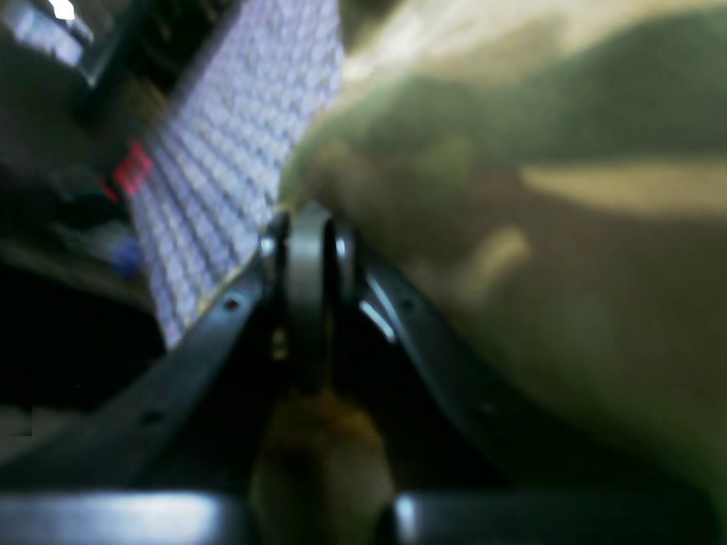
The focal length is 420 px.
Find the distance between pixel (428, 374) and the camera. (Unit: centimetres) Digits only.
6.6
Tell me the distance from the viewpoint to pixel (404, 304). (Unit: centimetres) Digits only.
8.5
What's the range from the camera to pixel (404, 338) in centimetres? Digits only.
7.5
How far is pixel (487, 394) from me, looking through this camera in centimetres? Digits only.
6.3
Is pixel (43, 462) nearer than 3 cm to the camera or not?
No
